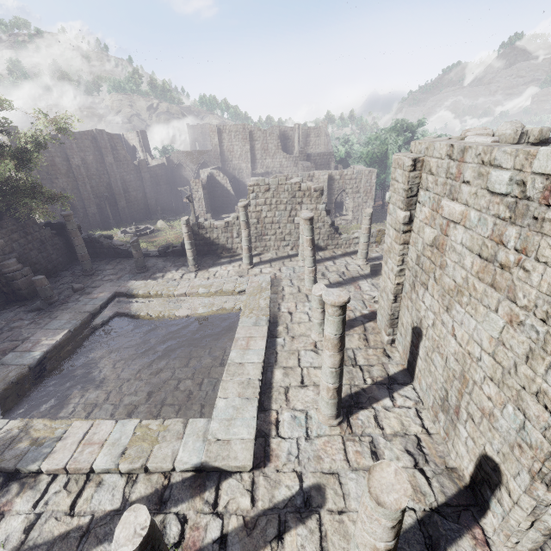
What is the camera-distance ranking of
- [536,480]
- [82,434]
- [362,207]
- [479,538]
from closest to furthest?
[536,480]
[479,538]
[82,434]
[362,207]

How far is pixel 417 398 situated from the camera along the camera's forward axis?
27.2 feet

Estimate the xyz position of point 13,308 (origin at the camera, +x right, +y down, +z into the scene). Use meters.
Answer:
(-13.63, 1.72, 14.32)

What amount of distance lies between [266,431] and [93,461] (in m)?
4.23

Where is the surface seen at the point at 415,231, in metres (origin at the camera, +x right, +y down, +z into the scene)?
(4.12, -1.31, 8.12)

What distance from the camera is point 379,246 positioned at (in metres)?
19.3

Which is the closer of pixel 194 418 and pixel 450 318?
pixel 450 318

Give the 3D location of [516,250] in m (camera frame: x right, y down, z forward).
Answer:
(4.12, -0.42, 4.70)

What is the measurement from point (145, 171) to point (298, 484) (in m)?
46.3

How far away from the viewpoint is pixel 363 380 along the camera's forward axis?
8938 millimetres

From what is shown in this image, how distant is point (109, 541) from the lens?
18.1 ft

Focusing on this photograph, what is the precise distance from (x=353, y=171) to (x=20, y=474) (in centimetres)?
3031

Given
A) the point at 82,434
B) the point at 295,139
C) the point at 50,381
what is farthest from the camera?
the point at 295,139

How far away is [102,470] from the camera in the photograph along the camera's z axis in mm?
6562

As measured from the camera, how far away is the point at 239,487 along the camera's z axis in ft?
20.6

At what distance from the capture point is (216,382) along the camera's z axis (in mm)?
9430

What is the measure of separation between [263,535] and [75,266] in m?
19.9

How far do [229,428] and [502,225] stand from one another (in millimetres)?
7610

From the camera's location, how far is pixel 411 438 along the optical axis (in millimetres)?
7215

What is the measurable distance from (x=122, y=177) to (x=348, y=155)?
42.7 m

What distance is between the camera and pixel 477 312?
5.70m

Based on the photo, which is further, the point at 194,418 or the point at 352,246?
the point at 352,246

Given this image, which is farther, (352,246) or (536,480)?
(352,246)
